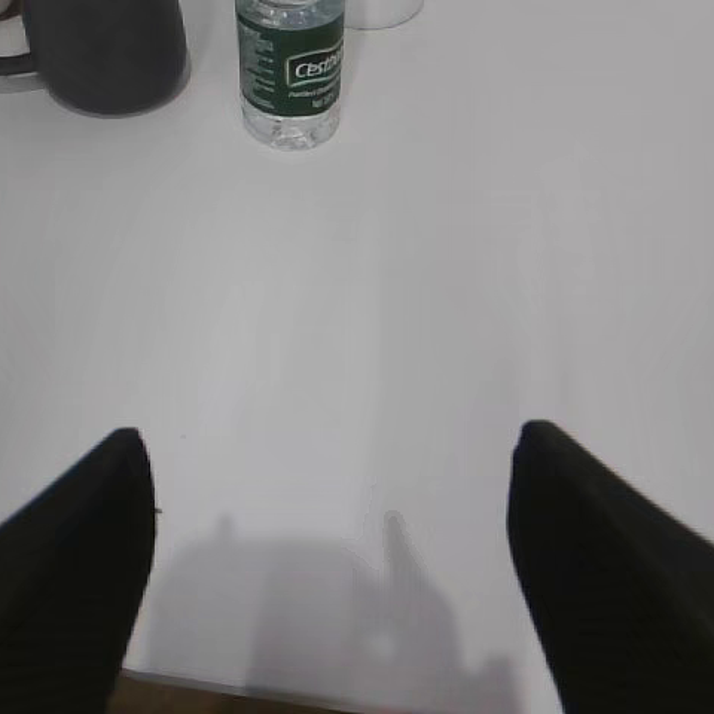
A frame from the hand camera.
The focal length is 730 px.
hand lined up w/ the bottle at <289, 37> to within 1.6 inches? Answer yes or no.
no
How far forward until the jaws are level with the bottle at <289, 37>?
around 11.4 inches
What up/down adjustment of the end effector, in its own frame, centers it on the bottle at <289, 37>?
up 2.2 inches
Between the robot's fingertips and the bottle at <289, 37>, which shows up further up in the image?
the bottle at <289, 37>
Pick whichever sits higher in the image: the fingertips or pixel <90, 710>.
the fingertips
